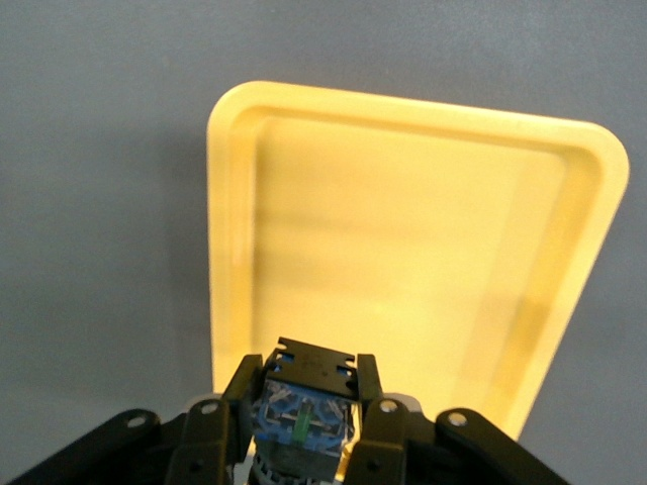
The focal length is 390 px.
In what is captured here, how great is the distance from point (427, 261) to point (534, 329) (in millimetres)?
96

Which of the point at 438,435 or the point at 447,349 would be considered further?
the point at 447,349

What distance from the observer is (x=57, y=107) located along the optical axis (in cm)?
29.4

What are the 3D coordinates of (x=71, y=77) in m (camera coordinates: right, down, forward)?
(-0.187, -0.122, 0.284)

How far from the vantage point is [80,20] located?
268 mm

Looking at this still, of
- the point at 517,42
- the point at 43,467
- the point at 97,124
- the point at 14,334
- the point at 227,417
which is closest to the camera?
the point at 43,467

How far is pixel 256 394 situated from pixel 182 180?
208mm

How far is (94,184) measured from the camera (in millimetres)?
316

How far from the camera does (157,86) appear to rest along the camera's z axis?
0.279 meters

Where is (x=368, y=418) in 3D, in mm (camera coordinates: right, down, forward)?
(12, 50, 112)

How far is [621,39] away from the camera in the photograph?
23.4cm

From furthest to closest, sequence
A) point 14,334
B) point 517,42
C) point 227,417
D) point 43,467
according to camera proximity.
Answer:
point 14,334
point 517,42
point 227,417
point 43,467

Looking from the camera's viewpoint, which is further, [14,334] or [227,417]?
[14,334]

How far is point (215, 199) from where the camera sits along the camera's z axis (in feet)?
0.896

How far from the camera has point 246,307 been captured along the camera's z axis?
331 millimetres

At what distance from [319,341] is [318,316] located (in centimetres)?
2.5

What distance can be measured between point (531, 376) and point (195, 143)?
31.4 centimetres

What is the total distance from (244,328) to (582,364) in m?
0.288

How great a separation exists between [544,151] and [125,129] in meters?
0.301

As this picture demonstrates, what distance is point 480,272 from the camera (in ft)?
0.991

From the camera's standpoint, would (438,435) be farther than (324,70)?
No

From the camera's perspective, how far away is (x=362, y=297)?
0.322 metres

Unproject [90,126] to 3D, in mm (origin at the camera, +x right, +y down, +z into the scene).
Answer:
(-181, -90, 297)
